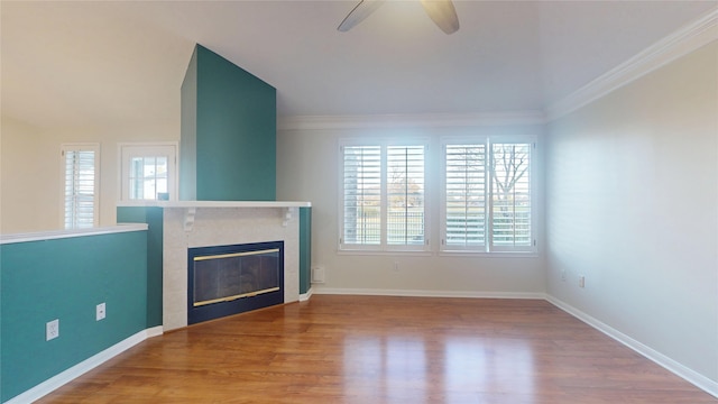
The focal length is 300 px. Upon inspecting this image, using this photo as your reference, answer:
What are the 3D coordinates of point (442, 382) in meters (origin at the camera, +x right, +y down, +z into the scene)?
(0.58, 1.25, 2.09)

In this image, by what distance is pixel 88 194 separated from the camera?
4.47 metres

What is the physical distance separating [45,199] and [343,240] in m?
4.51

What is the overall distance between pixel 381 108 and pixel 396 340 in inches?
109

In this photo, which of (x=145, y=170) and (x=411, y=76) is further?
(x=145, y=170)

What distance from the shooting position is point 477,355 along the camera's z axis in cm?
246

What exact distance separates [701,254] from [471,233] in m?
2.16

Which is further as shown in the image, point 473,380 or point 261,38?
point 261,38

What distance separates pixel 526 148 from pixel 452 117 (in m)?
1.05

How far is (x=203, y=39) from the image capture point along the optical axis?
2.96 m

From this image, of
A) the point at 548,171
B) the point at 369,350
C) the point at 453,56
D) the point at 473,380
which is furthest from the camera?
the point at 548,171

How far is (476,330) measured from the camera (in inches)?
116

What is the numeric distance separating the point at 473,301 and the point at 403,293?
907 mm

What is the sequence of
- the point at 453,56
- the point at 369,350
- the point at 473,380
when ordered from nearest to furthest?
the point at 473,380 < the point at 369,350 < the point at 453,56

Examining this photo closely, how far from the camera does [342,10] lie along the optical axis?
2566 millimetres

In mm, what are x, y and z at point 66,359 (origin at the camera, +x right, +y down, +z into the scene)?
(-2031, 1095, 2102)

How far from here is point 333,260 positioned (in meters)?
4.27

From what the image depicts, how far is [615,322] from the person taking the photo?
2.80m

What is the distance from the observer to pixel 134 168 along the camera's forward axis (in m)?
4.44

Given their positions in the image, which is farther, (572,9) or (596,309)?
(596,309)

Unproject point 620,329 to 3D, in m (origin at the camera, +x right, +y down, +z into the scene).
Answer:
(2.38, 1.15, 2.74)

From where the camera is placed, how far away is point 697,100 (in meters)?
2.08

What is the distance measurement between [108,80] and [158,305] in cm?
282
